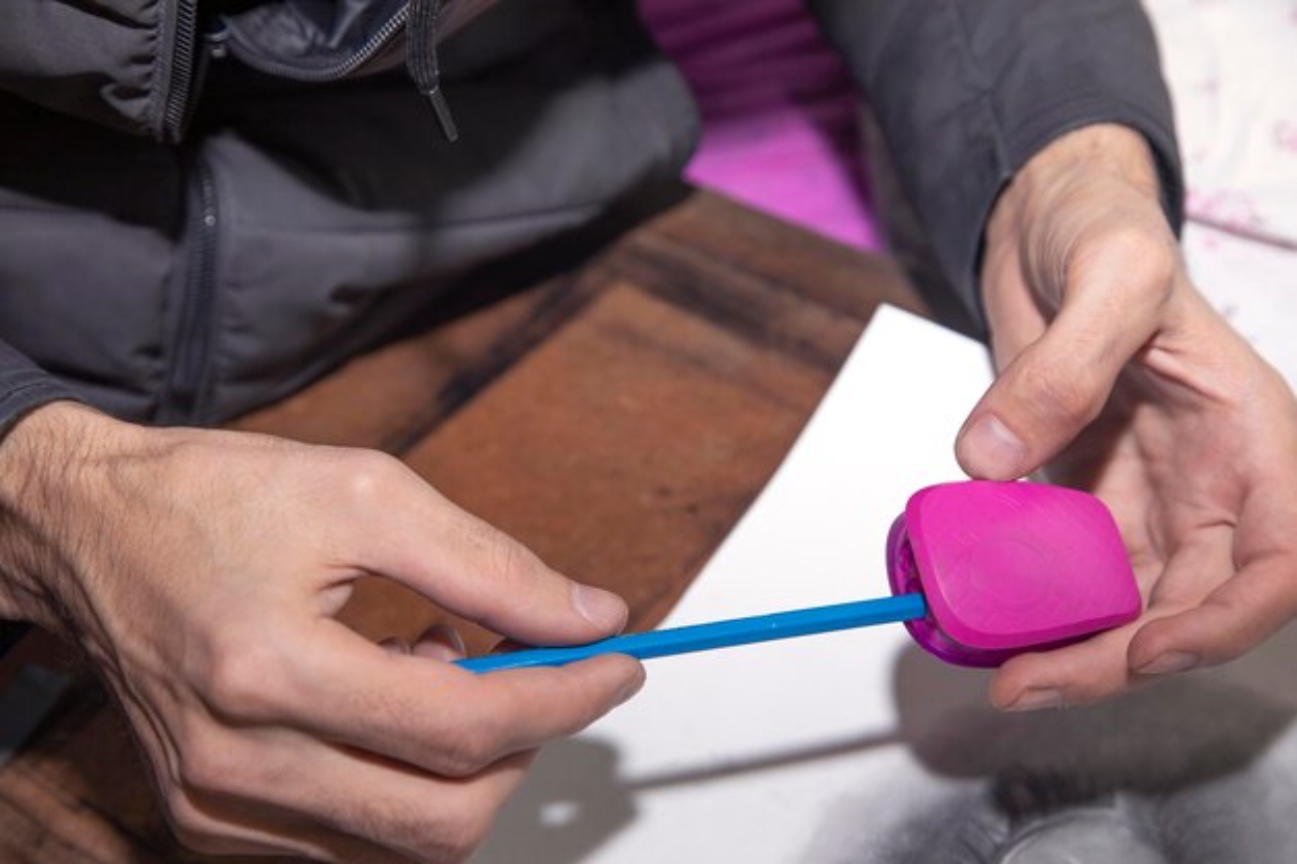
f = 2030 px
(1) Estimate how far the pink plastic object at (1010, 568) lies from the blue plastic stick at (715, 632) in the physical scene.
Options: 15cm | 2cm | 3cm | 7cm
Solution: 7cm
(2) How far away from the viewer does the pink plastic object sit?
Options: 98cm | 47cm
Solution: 47cm
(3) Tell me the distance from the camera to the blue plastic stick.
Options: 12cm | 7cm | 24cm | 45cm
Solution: 45cm
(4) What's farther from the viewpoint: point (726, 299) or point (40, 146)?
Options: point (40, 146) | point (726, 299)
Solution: point (726, 299)
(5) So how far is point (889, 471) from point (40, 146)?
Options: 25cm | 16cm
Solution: 25cm
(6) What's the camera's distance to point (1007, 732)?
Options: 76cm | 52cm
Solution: 52cm
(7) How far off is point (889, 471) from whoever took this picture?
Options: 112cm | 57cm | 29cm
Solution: 57cm
